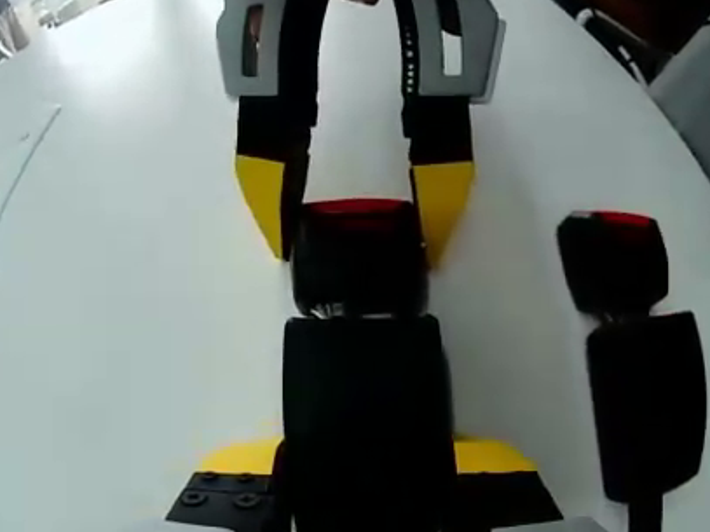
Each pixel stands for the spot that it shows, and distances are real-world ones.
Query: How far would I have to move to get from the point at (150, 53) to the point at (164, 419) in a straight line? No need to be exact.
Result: Around 0.35 m, point to point.
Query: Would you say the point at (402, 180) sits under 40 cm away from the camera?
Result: Yes.
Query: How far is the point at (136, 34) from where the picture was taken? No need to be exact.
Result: Close to 0.33 m.
